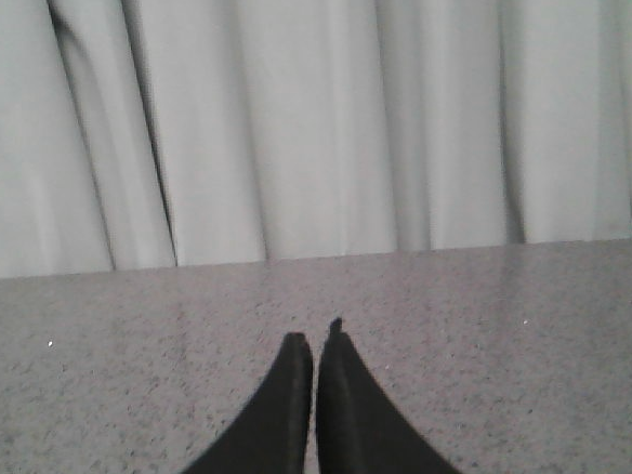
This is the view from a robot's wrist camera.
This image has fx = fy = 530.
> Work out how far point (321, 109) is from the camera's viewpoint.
23.9 inches
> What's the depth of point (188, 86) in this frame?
22.5 inches
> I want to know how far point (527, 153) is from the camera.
24.6 inches
